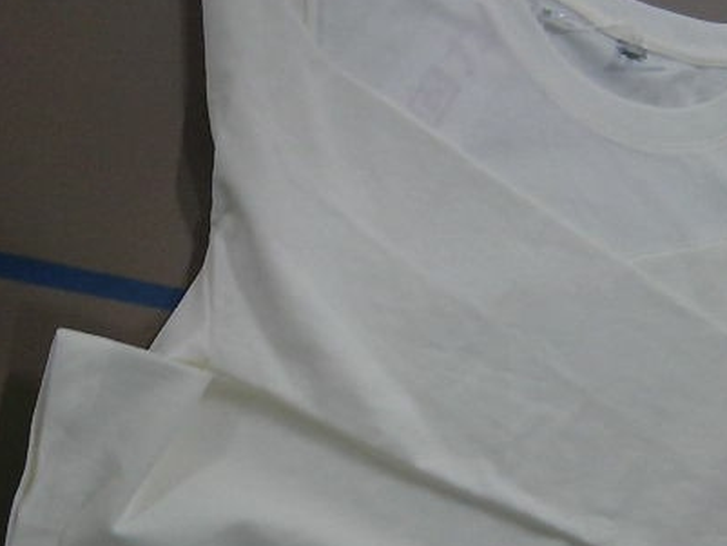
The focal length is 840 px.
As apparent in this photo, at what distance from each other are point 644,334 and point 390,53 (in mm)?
180

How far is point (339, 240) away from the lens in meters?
0.362

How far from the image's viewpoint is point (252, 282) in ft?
1.119

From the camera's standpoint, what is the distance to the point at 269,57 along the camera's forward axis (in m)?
0.369

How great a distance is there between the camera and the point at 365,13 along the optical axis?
1.309 feet

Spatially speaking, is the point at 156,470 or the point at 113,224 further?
the point at 113,224

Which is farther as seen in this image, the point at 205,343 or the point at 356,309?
the point at 356,309

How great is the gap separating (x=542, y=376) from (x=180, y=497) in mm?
173

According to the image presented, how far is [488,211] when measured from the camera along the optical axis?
1.305 ft

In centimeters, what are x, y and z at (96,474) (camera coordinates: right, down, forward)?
(-9.4, 7.1, 28.9)

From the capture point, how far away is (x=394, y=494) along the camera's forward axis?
0.343 metres

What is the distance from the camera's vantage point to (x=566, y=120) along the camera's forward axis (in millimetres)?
433

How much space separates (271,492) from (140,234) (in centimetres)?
11.3

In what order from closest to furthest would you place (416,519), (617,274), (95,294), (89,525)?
(89,525)
(95,294)
(416,519)
(617,274)

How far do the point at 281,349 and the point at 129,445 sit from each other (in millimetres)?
73

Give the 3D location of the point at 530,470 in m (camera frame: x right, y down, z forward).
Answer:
(0.072, 0.086, 0.371)

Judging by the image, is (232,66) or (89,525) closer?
(89,525)

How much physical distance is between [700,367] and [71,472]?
0.299 m

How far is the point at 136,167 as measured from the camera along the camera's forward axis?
335 millimetres

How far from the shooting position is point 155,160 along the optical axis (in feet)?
1.113

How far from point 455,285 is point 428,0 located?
14.3 cm

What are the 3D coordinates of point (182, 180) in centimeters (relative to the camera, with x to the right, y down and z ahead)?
(-7.4, -3.8, 34.2)

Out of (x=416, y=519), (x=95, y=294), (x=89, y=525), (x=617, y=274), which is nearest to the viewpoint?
(x=89, y=525)
